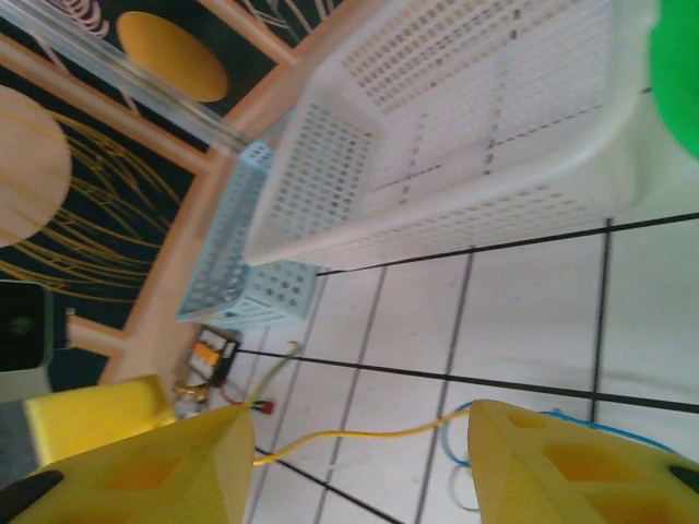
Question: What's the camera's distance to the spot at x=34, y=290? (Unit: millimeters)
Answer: 206 mm

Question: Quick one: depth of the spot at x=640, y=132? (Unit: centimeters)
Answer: 26.6 cm

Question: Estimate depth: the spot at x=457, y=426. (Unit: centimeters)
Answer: 28.2 cm

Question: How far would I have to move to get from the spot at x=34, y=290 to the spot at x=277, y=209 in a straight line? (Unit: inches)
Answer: 10.2 in

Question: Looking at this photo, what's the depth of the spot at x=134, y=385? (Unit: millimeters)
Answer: 149 mm

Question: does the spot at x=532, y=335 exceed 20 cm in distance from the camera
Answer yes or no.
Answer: Yes

